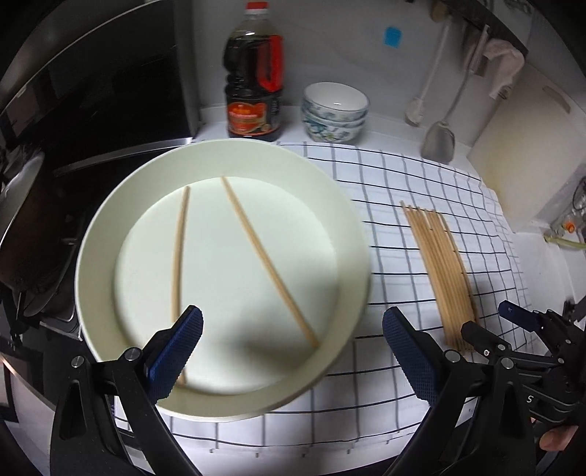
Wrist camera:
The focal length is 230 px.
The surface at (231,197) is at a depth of 0.270 m.
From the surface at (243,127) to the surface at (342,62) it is 0.236 m.
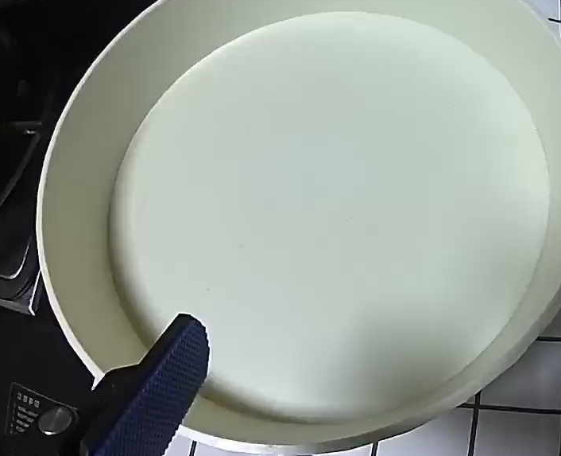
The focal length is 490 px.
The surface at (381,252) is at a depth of 0.242 m.
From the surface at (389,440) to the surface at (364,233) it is 0.107 m.
